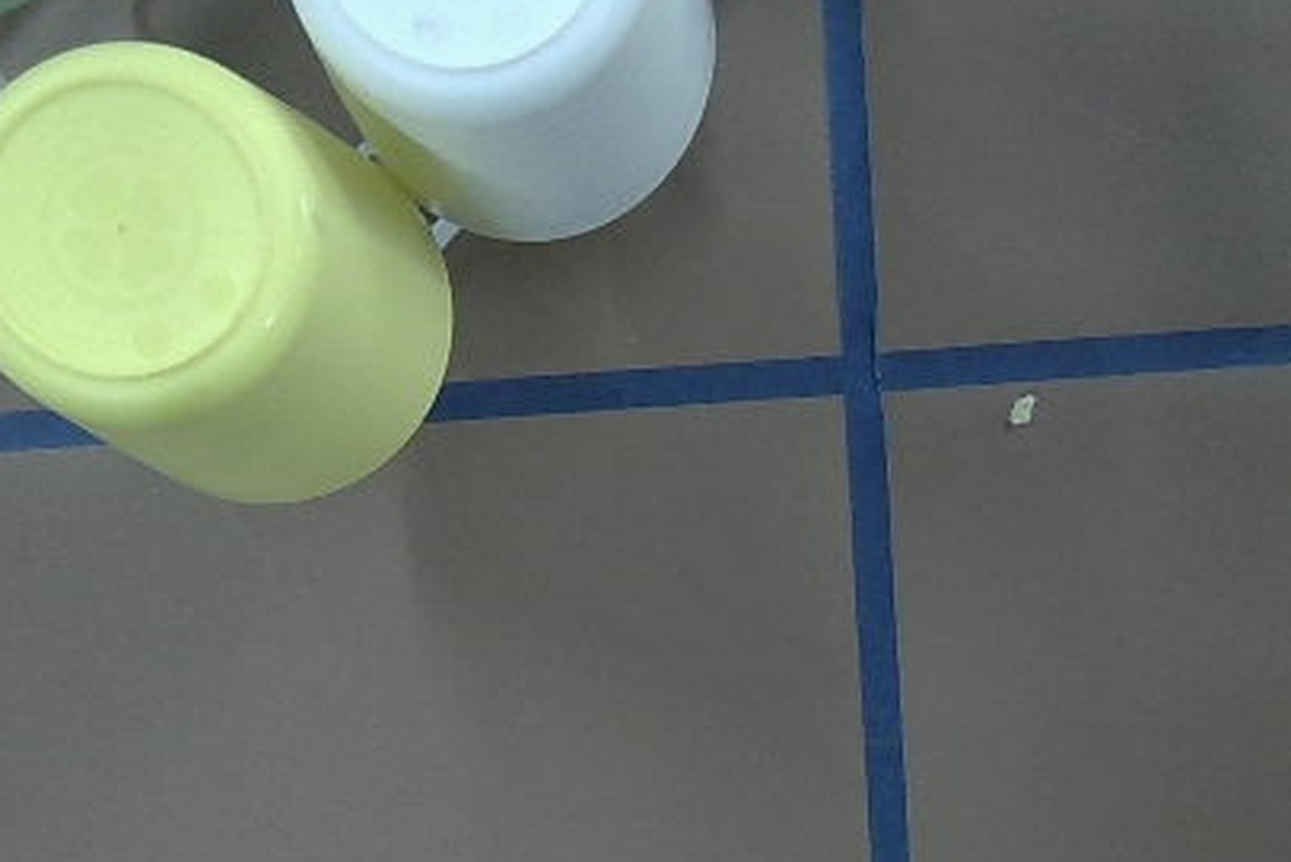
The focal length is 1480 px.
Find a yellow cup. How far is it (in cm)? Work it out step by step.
Pixel: (176, 259)
Edge pixels: (100, 434), (295, 113)
Size in pixels = √((295 - 100)² + (434 - 113)²) = 376 px
Actual size ≈ 5.7 cm
Depth = focal length · actual size / size in pixels = 1480 · 5.7 / 376 = 22.4 cm
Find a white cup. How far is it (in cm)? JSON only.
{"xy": [507, 17], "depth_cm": 21.9}
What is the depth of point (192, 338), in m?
0.219
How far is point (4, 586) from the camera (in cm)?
38.1
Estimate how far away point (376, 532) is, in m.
0.378
